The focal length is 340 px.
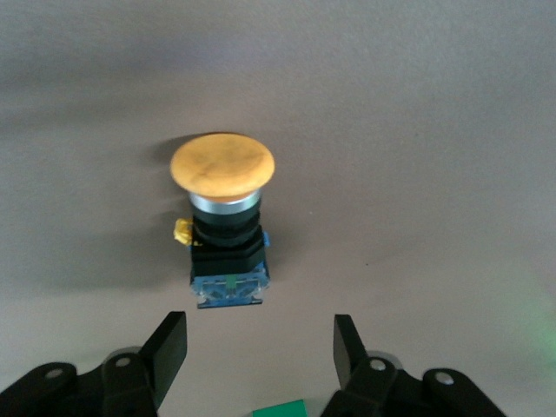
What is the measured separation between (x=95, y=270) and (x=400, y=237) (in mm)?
168

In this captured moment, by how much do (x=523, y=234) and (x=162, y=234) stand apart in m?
0.217

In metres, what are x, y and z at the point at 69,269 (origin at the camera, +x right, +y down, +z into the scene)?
(-0.108, 0.029, 0.171)

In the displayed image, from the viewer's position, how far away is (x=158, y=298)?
0.637 ft

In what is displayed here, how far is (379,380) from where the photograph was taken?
10.2cm

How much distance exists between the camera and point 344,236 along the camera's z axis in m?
0.188

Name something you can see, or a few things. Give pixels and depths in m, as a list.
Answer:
- button (223, 218): 0.131 m

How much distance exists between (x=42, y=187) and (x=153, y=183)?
45mm

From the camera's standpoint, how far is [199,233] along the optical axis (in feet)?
0.462

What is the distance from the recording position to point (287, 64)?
0.128 m

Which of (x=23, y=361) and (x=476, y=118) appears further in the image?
(x=23, y=361)

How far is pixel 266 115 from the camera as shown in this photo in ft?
0.455

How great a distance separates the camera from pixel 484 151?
0.167 meters

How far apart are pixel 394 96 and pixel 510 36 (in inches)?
1.95

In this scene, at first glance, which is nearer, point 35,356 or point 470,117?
point 470,117

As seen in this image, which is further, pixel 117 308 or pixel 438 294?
pixel 438 294

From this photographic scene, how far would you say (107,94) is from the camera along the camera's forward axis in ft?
0.406

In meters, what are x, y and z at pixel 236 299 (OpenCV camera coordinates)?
(-0.021, 0.042, 0.161)
